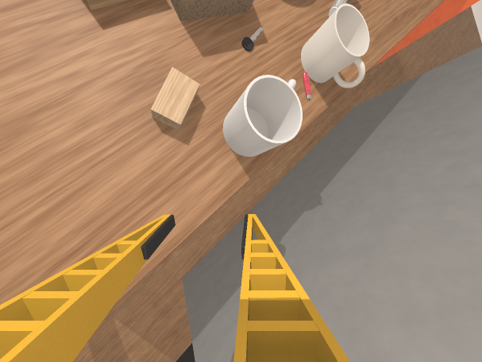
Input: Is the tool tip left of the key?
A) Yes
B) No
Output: A
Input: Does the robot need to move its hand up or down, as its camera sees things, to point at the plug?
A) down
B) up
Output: B
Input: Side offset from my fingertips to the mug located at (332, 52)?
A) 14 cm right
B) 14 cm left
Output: A
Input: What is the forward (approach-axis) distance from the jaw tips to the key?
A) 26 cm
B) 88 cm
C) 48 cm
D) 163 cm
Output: A
